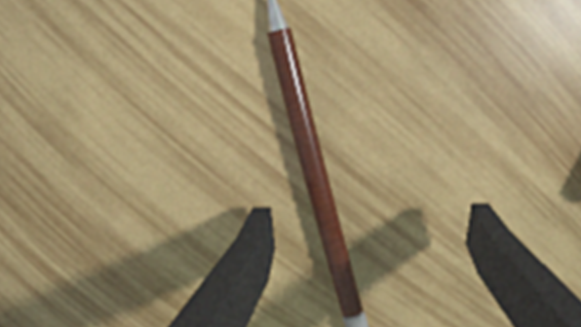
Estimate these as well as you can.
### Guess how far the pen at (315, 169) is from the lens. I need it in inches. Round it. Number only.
6

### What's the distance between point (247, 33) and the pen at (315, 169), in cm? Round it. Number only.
5

